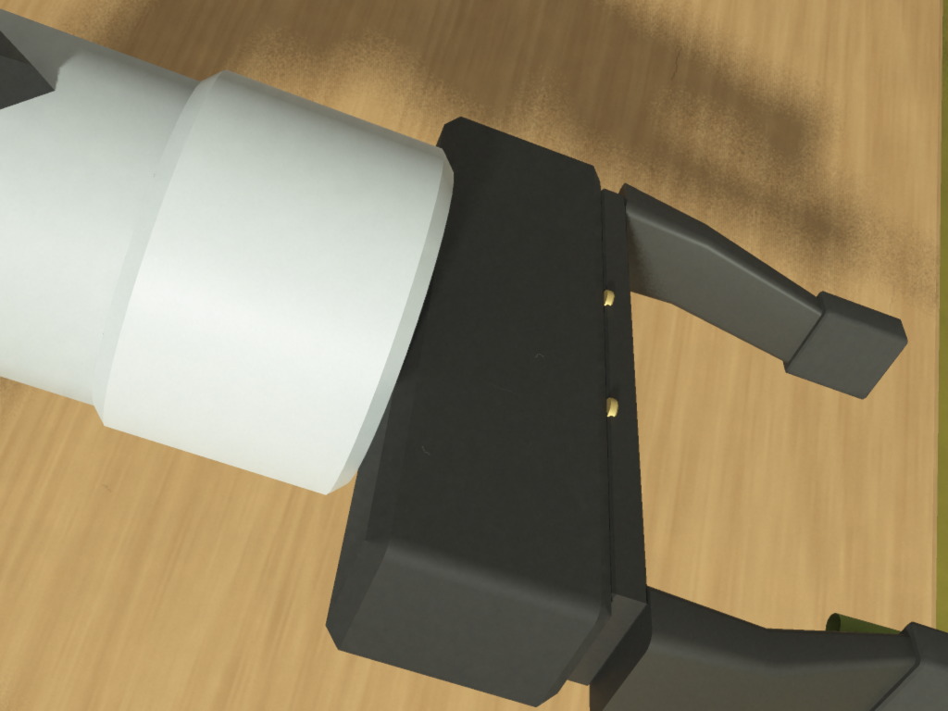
Q1. What's nearer the camera in this picture, the surface at [643, 293] or the surface at [222, 264]?
A1. surface at [222, 264]

Q2. Please report the distance between the lens and the surface at [757, 308]. Use mm.
A2. 284

Q3. Camera distance of the surface at [597, 430]? Use mm.
A3. 208

Q4. How far away does the surface at [93, 367] sit from the point where this was shot? Use mm.
A4. 204

Q5. depth from camera for the surface at [280, 375]
Use mm.
A5. 197

Q6. how far is the surface at [597, 430] from the surface at [757, 308] in real life
Use mm.
A6. 91

Q7. Not the pixel distance, the real one: how far is the surface at [280, 375] from the surface at [343, 546]? Use mm.
A7. 30

